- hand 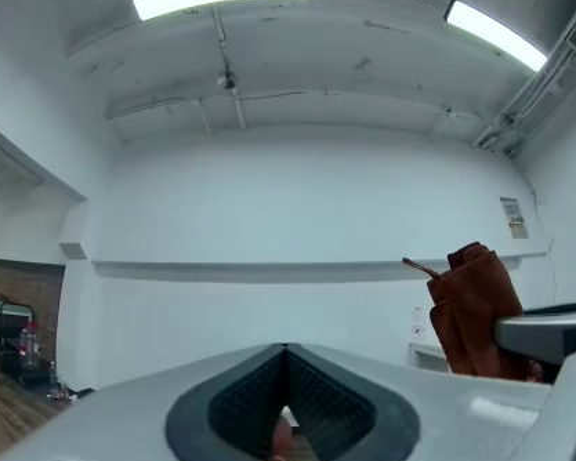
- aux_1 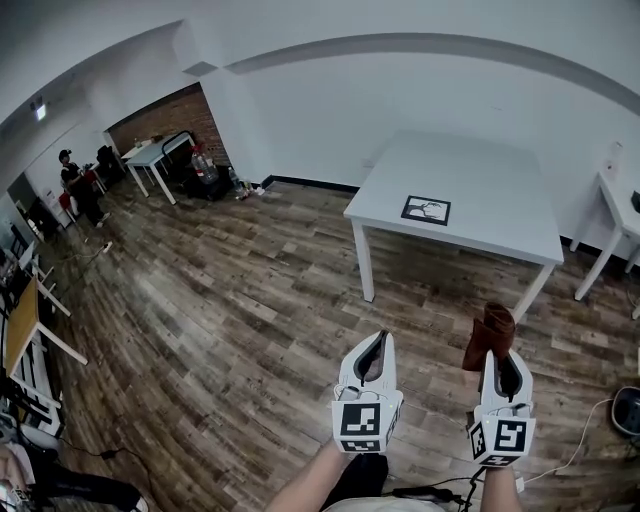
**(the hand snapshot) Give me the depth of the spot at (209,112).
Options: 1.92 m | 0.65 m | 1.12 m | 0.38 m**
1.92 m

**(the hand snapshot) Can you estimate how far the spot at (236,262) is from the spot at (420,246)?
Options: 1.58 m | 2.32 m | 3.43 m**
1.58 m

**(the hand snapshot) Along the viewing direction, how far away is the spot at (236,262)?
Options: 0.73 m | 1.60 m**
1.60 m

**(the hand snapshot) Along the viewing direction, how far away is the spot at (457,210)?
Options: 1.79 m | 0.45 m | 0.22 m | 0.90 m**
1.79 m

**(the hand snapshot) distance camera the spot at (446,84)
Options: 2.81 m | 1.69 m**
1.69 m

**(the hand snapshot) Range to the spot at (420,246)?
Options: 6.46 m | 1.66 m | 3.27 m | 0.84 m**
1.66 m

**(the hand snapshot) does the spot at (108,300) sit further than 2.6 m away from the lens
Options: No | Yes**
No

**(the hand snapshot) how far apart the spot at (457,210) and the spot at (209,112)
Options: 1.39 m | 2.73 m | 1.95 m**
2.73 m

